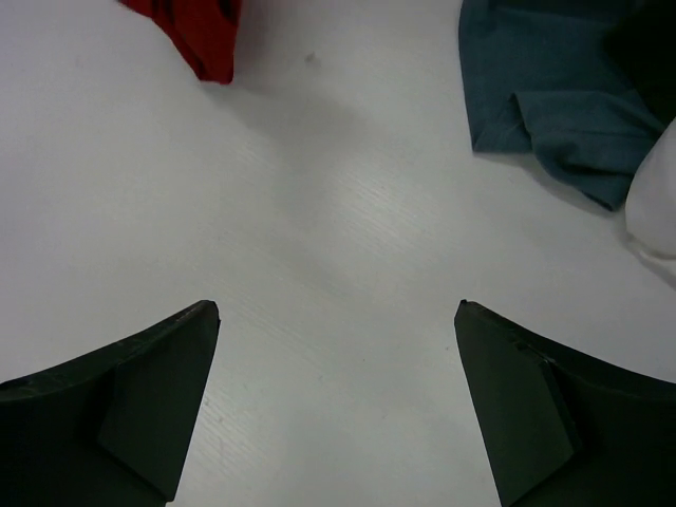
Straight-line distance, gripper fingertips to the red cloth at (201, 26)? 24.6 centimetres
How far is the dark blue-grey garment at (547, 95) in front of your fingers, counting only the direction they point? 21.4 centimetres
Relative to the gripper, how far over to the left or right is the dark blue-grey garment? 16.1 centimetres right
